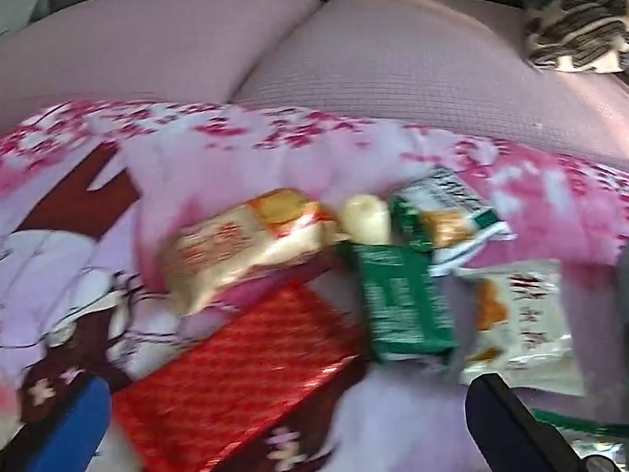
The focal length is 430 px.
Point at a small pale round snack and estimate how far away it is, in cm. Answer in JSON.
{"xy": [367, 219], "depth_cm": 22.9}
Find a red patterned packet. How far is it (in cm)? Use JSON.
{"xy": [232, 389], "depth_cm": 18.9}
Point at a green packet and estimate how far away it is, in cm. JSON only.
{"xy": [401, 305], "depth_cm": 19.1}
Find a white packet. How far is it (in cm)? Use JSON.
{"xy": [523, 326], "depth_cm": 18.9}
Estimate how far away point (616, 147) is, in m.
0.327
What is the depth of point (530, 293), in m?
0.201
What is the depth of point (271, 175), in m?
0.299
